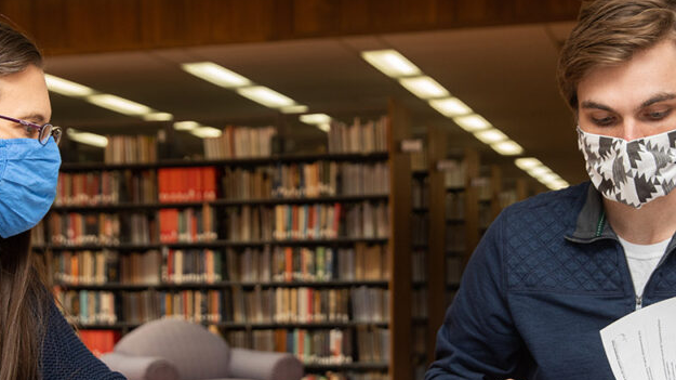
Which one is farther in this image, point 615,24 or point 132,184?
point 132,184

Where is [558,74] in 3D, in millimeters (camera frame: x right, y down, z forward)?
(395, -206, 1629)

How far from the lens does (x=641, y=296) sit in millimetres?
1537

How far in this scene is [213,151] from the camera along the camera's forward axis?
714cm

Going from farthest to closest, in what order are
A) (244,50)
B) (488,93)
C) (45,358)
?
1. (488,93)
2. (244,50)
3. (45,358)

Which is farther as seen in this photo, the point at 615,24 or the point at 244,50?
the point at 244,50

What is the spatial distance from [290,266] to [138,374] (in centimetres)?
243

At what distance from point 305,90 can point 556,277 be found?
654 cm

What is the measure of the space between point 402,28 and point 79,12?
2338 mm

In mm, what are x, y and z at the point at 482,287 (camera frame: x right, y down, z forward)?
(271, 182, 1682)

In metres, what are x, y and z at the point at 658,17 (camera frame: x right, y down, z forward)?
(0.53, -0.28, 1.50)

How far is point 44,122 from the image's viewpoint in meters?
1.43

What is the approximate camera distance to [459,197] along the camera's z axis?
9.12 m

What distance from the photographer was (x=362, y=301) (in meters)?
6.87

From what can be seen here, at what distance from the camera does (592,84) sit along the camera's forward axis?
1.51 m

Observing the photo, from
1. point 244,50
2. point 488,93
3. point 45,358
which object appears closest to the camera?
point 45,358

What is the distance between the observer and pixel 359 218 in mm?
6917

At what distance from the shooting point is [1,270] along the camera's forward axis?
1396mm

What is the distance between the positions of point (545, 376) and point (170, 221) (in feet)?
19.0

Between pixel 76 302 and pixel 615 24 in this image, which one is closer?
pixel 615 24

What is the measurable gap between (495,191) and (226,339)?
4.45m

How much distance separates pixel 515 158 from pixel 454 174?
147 inches

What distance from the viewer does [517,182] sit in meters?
13.2
